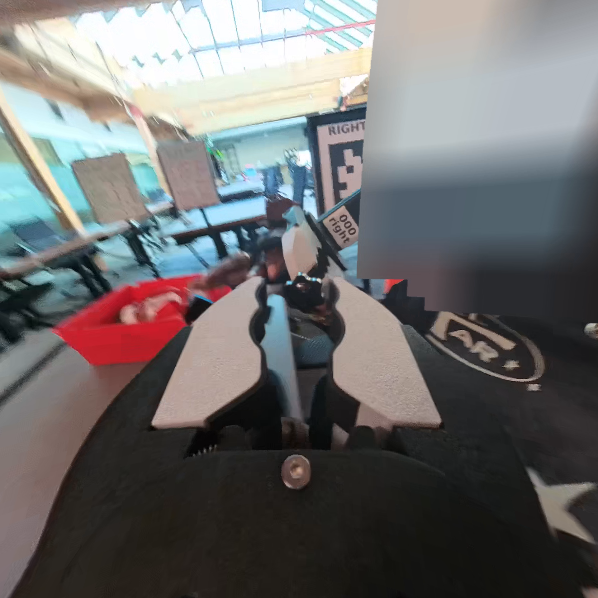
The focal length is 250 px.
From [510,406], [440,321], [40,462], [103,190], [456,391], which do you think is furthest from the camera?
[103,190]

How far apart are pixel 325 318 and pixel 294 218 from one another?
11.3cm

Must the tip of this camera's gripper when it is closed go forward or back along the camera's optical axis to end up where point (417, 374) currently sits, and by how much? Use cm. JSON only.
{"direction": "back", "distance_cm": 7.0}

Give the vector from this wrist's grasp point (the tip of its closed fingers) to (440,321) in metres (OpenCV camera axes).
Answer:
(0.166, 0.036, 0.150)

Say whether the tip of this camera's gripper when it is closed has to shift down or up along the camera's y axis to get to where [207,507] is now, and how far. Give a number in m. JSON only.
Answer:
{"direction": "down", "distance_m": 0.047}

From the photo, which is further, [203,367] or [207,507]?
[203,367]

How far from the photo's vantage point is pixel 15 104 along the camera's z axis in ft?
13.726

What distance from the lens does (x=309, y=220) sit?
24.0 cm

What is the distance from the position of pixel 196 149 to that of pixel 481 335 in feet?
5.015

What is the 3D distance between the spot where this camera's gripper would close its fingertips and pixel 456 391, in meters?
0.094

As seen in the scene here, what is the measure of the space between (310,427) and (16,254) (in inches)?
116.89

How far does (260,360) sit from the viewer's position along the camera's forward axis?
0.079 m

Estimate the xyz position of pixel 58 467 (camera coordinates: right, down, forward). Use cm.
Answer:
(-33.0, 23.2, 34.5)

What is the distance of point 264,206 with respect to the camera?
6.765ft

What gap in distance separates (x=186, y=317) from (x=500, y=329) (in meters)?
0.530

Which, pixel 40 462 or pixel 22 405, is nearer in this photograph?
pixel 40 462

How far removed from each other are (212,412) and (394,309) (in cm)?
36.0

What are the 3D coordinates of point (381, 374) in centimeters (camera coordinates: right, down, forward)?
(2.4, 2.2, 7.4)

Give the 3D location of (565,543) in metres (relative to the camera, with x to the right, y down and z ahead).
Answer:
(0.156, 0.143, 0.147)

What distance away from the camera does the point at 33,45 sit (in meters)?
3.733

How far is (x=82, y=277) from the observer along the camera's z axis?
2.810m

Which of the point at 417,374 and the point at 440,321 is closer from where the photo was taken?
the point at 417,374

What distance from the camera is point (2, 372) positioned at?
0.592 meters

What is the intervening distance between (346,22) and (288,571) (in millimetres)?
7349

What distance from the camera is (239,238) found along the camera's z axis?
9.183 ft

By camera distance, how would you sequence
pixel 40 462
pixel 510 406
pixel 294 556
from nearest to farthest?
pixel 294 556 < pixel 510 406 < pixel 40 462

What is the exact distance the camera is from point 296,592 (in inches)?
1.44
